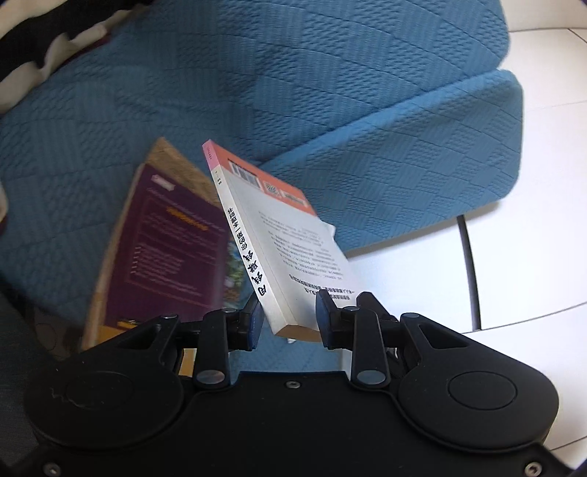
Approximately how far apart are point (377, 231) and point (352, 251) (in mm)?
188

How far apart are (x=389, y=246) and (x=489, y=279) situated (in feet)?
1.059

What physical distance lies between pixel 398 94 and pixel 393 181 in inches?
7.47

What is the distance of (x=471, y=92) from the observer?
1.073ft

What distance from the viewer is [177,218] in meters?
0.307

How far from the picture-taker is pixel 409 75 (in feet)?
1.162

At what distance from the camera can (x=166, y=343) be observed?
0.242 feet

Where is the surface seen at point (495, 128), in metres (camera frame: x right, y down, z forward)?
(0.387, -0.197, 0.385)

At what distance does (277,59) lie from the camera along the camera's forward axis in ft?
1.188

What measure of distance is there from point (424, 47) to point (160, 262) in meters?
0.472

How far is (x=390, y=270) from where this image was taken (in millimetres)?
752

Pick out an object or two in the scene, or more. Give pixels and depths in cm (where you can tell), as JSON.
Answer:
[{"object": "black cable", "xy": [469, 261]}, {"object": "purple book", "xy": [165, 249], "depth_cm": 28.3}, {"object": "blue quilted sofa cover", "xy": [293, 73], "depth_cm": 37.9}, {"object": "white paperback", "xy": [293, 235]}]

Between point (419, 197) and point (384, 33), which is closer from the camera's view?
point (384, 33)

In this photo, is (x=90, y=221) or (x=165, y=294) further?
(x=165, y=294)

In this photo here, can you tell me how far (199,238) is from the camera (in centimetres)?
32.9

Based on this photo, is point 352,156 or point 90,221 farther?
point 352,156

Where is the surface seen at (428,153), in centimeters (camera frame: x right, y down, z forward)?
(26.0, -14.8, 45.8)

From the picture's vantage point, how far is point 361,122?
422 mm
